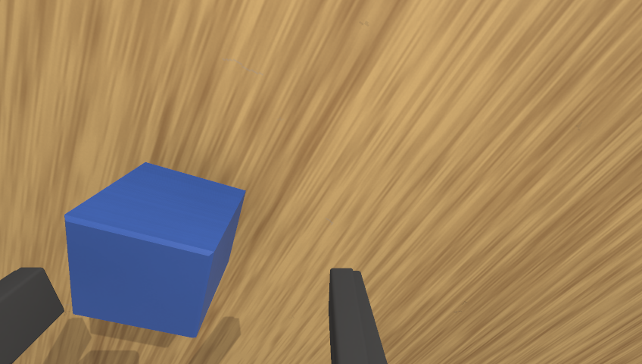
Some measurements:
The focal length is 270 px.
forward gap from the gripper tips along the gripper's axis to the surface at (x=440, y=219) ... 2.3 inches
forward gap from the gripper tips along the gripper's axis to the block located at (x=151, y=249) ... 0.5 inches
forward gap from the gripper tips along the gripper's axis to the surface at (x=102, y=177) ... 2.3 inches
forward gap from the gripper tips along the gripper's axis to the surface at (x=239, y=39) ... 2.2 inches
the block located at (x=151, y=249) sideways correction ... 0.7 inches to the left
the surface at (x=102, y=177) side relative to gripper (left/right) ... Left
